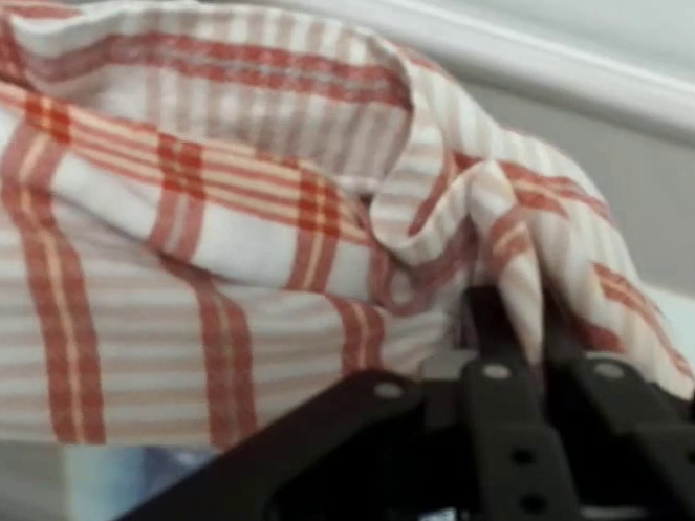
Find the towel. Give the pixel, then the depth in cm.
(127, 337), 16.7 cm
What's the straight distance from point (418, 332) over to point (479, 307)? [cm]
2.1
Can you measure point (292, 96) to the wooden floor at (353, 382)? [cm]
No wooden floor in this image
